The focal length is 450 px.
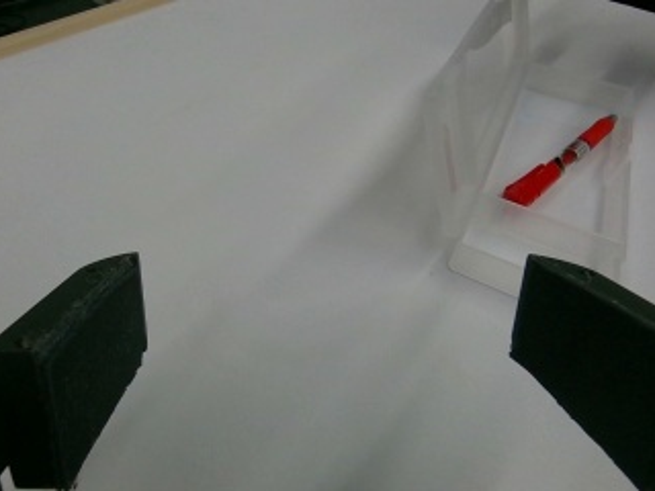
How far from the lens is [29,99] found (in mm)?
296

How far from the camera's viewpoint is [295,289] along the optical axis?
0.694 ft

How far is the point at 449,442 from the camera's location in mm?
171

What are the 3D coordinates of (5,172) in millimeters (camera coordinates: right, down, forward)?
(-190, -43, 246)

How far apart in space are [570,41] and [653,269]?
0.271 m

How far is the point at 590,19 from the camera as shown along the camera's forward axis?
0.457 m

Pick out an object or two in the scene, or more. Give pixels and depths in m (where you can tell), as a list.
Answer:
- red click pen [559,162]: 0.281 m
- clear plastic rectangular pencil case [613,201]

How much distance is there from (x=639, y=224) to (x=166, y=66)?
1.100ft

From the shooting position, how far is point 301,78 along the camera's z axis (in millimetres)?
340

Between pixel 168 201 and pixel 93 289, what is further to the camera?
pixel 168 201

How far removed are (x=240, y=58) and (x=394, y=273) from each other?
0.234 m

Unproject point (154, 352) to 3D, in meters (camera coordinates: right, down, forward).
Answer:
(-0.074, 0.046, 0.183)

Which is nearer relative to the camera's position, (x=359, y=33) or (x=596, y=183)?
(x=596, y=183)

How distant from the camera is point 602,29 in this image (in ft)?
1.455

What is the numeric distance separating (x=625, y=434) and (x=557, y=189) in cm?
22.5

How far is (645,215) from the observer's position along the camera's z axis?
26.9cm

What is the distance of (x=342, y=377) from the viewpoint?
0.185 m

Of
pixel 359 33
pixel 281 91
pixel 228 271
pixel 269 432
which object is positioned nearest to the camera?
pixel 269 432
